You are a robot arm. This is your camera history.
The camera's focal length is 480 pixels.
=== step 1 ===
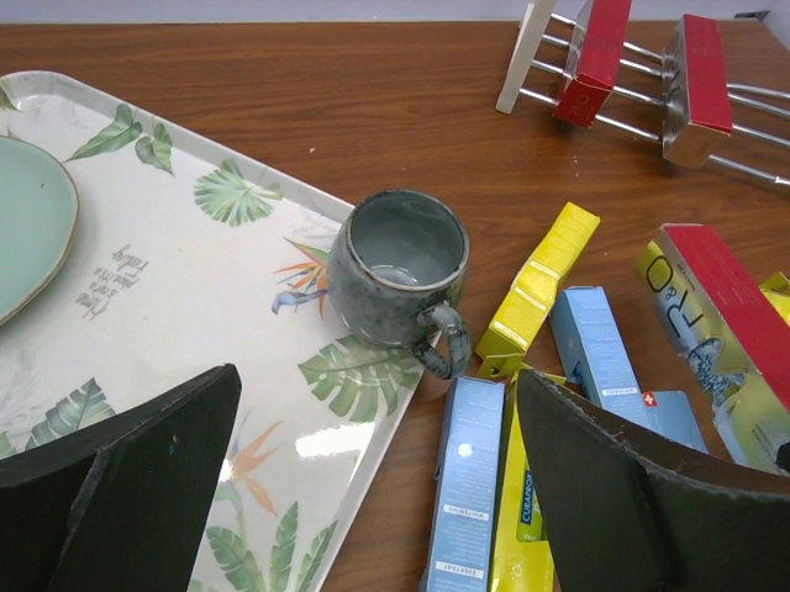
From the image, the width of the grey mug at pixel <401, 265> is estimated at 89 mm.
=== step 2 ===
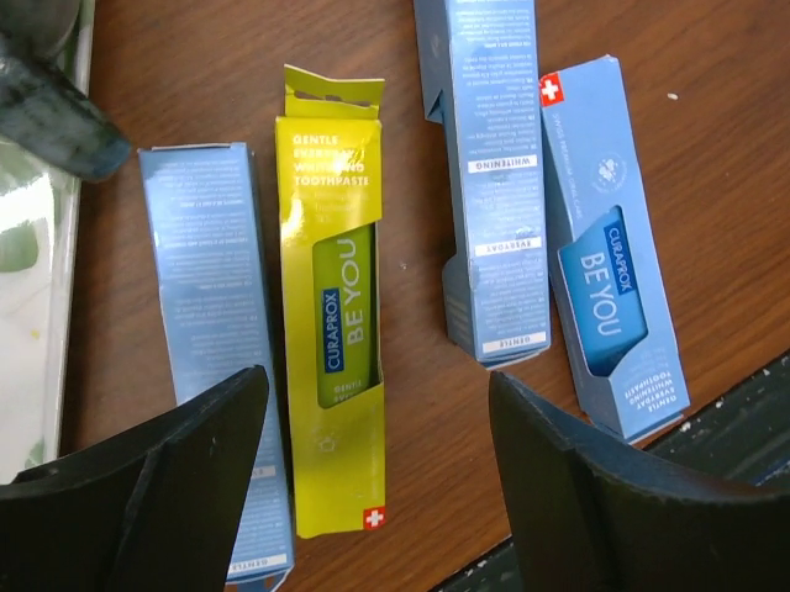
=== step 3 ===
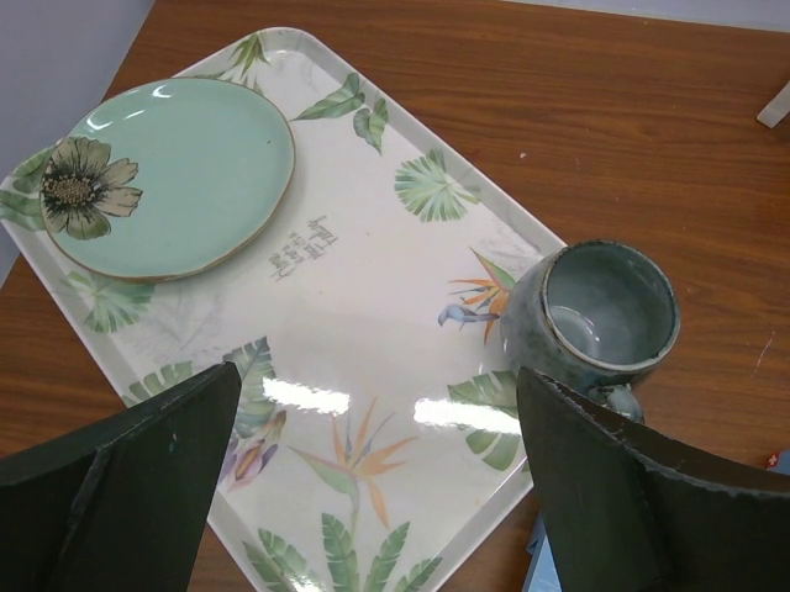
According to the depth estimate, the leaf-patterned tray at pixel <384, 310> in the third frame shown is 353 mm from the camera.
